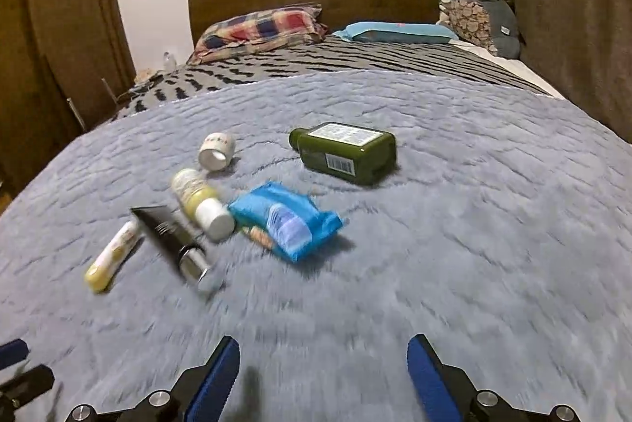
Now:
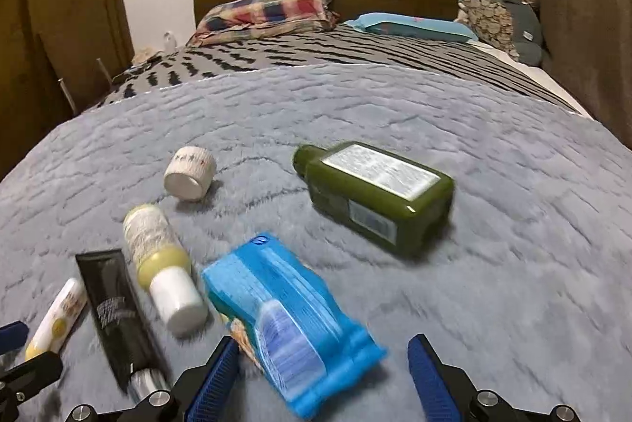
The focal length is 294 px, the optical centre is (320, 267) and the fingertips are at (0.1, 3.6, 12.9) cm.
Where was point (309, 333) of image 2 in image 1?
[301, 216]
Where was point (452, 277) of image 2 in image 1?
[395, 192]
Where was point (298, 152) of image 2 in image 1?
[291, 132]
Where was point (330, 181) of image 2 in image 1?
[312, 145]
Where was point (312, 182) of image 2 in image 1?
[302, 148]
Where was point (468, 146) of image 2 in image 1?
[424, 123]
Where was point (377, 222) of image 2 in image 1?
[342, 163]
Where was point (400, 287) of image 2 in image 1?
[360, 200]
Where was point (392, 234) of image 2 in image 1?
[352, 168]
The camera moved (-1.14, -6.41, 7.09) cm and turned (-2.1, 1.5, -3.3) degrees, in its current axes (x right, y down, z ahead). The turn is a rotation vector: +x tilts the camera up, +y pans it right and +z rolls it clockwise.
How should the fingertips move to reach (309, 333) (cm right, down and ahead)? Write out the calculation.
Same point in image 1: (301, 216)
Lens distortion: small
Corrected for the turn = (301, 216) rotated by (2.1, -1.5, 3.3) degrees = (296, 203)
Shift in y = 203 − 333 = -130 px
Pixels from centre = 203 − 267 = -64 px
Depth = (focal length × move down − pixels from centre × move ahead) / shift = (294 × (-6.41) − (-64) × 7.09) / (-130) = (-1884.54 − (-453.76)) / (-130) = -1430.78 / (-130) = 11.0 cm
Right of the camera = (x − centre x) × depth / focal length = (309 − 320) × 11.0 / 294 = -0.4 cm
Down from the camera = (y − centre y) × depth / focal length = (333 − 267) × 11.0 / 294 = 2.5 cm
Offset = (right, down, depth) − fingertips = (-0.4, 2.5, 11.0) − (0.1, 3.6, 12.9) = (-0.5, -1.1, -1.9) cm
Between the fingers? maybe
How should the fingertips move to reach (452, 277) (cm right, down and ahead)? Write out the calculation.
Same point in image 1: (395, 192)
Lens distortion: small
Corrected for the turn = (395, 192) rotated by (2.1, -1.5, 3.3) degrees = (392, 185)
Shift in y = 185 − 277 = -92 px
Pixels from centre = 185 − 267 = -82 px
Depth = (focal length × move down − pixels from centre × move ahead) / shift = (294 × (-6.41) − (-82) × 7.09) / (-92) = (-1884.54 − (-581.38)) / (-92) = -1303.16 / (-92) = 14.2 cm
Right of the camera ≈ 6.8 cm
Down from the camera ≈ 0.5 cm
Offset = (right, down, depth) − fingertips = (6.8, 0.5, 14.2) − (0.1, 3.6, 12.9) = (6.7, -3.1, 1.3) cm
Between the fingers? no
